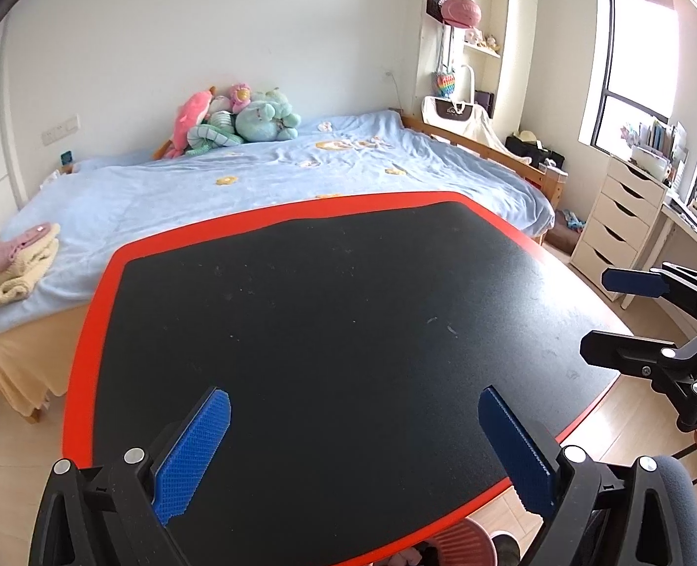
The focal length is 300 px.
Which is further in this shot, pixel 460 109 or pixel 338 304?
pixel 460 109

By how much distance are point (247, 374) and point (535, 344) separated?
0.311m

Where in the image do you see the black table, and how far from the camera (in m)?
(341, 318), 0.318 m

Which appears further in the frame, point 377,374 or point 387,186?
point 387,186

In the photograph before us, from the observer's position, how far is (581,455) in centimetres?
5.5

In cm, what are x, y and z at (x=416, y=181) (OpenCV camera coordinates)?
(20.2, -30.9, 86.4)

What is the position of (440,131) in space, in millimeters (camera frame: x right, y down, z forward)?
(446, -756, 1318)

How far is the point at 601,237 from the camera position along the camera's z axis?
1.124 metres

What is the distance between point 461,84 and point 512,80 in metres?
0.478

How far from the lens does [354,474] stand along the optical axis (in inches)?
7.51

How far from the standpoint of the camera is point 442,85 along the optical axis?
137.1 cm

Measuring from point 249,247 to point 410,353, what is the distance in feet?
0.891

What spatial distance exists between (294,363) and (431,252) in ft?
0.868

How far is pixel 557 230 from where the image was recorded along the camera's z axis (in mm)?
1516

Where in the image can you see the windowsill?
[612, 141]

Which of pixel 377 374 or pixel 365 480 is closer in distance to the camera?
pixel 365 480

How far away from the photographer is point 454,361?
0.278 m

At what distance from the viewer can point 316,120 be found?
145.0 cm

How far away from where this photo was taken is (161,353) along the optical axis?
0.871 feet

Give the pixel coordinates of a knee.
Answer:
(690, 532)
